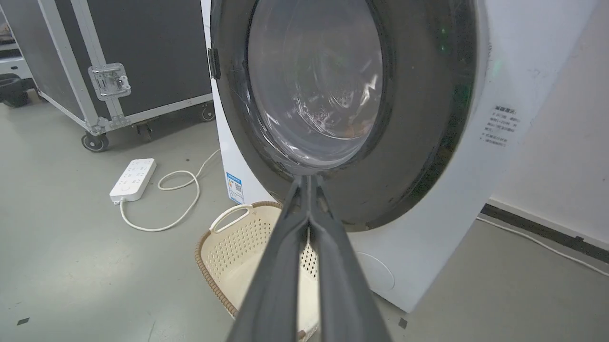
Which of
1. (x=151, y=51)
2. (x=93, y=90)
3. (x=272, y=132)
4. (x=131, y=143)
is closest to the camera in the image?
(x=272, y=132)

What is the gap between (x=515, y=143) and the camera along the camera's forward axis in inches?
10.62

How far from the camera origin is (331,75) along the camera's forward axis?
41.8 cm

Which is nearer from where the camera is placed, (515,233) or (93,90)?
(515,233)

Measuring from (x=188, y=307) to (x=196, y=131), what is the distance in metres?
0.976

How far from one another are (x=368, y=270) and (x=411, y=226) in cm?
18.0

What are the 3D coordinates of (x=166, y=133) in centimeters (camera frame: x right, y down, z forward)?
(-74.3, -19.9, 126.0)

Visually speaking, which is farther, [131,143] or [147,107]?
[131,143]

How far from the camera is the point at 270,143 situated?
0.513 meters

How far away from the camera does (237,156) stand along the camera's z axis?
2.135 feet

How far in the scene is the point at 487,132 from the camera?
28.2 cm

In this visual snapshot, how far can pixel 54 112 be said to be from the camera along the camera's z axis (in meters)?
1.472

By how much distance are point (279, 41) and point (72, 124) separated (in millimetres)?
1611

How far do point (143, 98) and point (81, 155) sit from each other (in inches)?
16.14

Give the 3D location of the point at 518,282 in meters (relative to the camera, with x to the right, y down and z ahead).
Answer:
(0.593, 0.310, 0.611)

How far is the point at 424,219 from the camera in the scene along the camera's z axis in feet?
1.266

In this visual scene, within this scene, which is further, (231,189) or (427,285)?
(231,189)

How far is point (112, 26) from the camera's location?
823 mm

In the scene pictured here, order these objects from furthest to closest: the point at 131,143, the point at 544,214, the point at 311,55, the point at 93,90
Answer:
the point at 131,143
the point at 93,90
the point at 544,214
the point at 311,55

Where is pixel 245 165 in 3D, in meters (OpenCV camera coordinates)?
(-0.160, -0.014, 0.645)

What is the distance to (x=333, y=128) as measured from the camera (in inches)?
18.19

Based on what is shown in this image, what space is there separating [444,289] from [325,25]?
675 millimetres

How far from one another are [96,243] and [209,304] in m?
0.411
